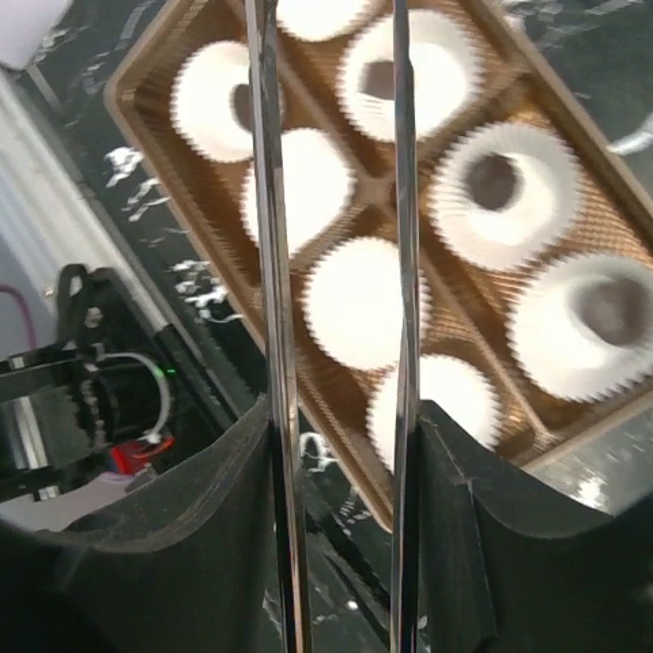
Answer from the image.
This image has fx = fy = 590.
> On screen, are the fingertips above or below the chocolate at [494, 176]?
Below.
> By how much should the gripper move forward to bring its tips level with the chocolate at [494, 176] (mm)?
About 179mm.
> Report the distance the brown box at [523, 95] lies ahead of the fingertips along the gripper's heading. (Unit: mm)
About 192mm.
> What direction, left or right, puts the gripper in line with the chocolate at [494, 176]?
Right.
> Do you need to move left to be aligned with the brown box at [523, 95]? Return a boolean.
False
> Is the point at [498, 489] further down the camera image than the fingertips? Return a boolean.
True.
